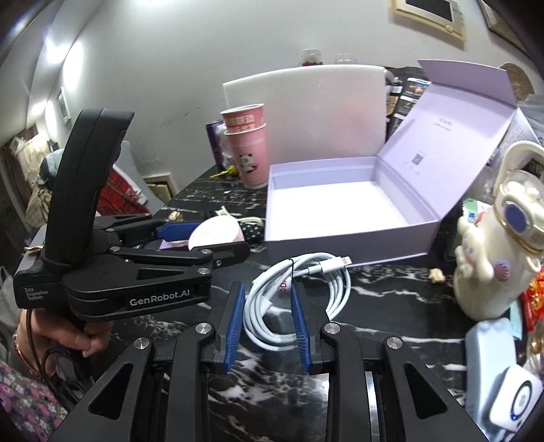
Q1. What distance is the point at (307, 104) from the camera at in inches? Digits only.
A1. 13.8

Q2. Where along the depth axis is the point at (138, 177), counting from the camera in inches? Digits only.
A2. 35.4

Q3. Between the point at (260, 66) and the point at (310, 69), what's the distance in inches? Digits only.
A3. 12.7

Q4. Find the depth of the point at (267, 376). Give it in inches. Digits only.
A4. 6.5

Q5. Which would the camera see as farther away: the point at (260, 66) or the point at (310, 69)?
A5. point at (260, 66)

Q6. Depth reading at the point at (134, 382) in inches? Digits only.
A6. 1.7

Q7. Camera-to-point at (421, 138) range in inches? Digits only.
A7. 10.0

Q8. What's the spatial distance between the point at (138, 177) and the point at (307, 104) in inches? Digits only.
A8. 36.2

